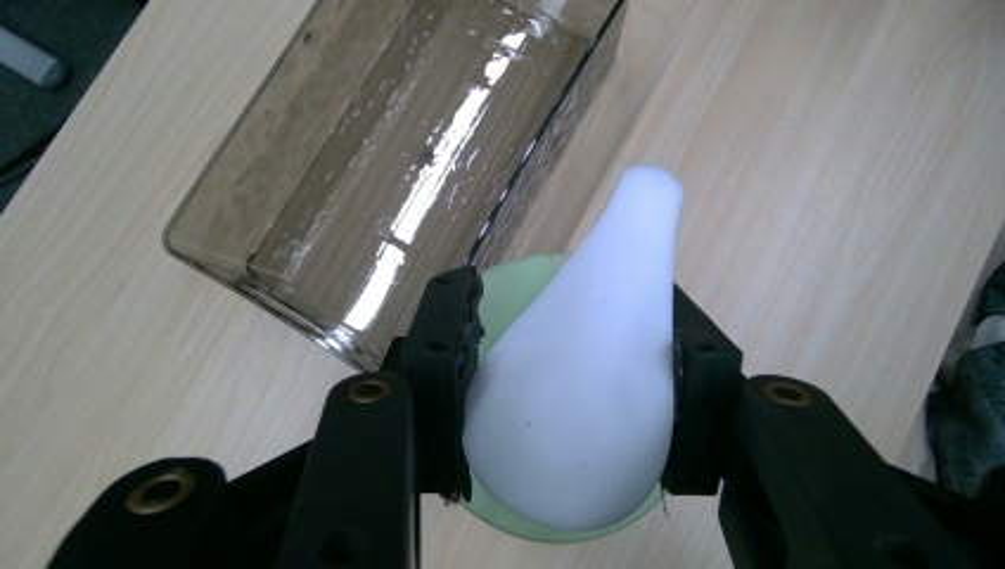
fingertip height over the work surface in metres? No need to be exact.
0.21
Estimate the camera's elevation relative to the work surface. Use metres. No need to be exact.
0.32
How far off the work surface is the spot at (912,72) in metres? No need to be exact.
0.00
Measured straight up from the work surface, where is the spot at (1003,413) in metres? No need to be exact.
0.02
